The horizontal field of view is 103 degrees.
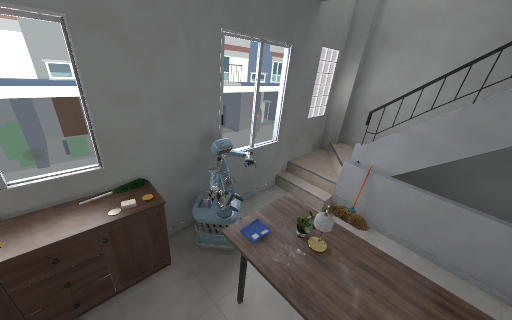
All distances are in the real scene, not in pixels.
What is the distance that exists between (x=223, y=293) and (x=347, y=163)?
2.182 metres

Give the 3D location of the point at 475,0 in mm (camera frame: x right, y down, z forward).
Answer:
(2689, -1954, 2493)

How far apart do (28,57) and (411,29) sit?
9.534 m

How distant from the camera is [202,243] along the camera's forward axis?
7.238 ft

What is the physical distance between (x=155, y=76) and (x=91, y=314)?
1953 mm

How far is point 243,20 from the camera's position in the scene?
6.618ft

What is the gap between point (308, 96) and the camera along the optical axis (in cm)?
329.7

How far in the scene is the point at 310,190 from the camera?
3.162 metres

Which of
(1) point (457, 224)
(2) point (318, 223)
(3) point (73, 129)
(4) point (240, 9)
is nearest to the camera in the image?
(2) point (318, 223)

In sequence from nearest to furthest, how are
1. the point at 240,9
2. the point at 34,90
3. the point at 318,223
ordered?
the point at 318,223, the point at 240,9, the point at 34,90

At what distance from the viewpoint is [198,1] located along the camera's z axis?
167.8 cm

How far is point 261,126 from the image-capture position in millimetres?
14248

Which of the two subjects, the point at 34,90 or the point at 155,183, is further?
the point at 34,90

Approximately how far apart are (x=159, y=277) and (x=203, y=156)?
1.246 meters

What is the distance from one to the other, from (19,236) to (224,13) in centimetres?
223.7

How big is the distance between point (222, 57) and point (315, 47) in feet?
5.382

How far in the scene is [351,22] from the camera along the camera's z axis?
332.7 cm

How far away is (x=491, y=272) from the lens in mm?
2026

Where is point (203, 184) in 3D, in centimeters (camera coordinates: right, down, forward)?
(-63.4, 29.6, 245.6)

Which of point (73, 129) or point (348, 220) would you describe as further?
point (73, 129)

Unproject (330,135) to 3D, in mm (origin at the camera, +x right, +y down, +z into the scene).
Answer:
(1484, -488, 4053)

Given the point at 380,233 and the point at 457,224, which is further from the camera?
the point at 380,233

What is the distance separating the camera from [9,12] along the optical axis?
3.583 ft
